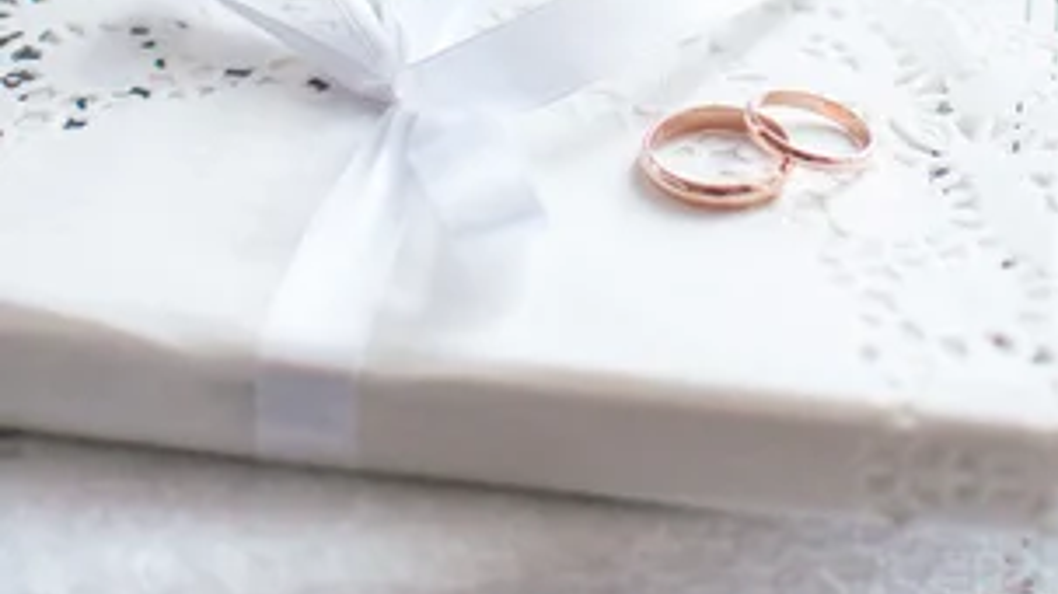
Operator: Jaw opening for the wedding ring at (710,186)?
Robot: 2.1 cm.
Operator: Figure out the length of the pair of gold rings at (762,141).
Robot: 3.4 cm.
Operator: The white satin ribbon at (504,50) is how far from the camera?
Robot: 52.8 cm.
